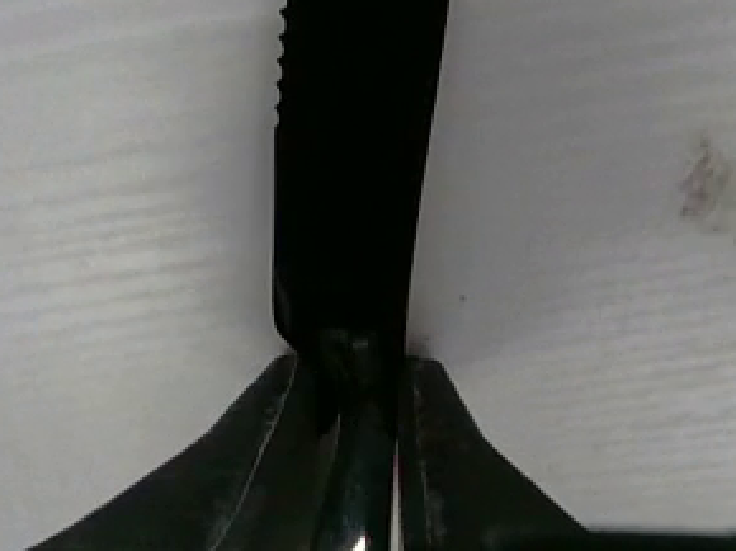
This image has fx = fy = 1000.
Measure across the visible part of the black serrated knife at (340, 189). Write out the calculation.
Physical size ≈ 1.9 cm
Edge pixels: (274, 183), (420, 198)
Apparent size = √((420 - 274)² + (198 - 183)²) = 147 px
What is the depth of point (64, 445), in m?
0.153
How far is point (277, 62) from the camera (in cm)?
11.8
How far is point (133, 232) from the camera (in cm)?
13.2
